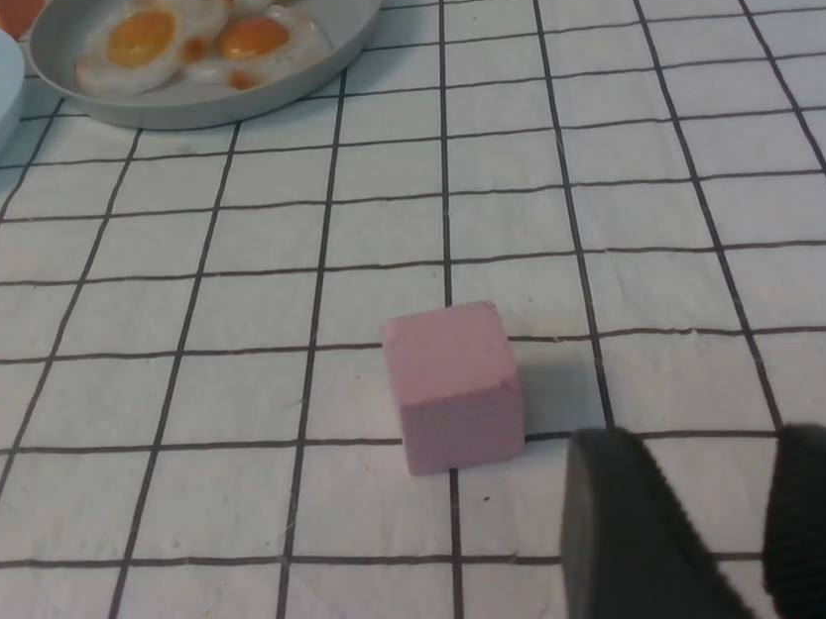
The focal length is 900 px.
Can you estimate how wide the pink foam cube actually is? Tell me briefly. Something like 3.5 centimeters.
How far away from the viewer does the pink foam cube sit? Answer in a sentence. I'd estimate 24.6 centimeters.
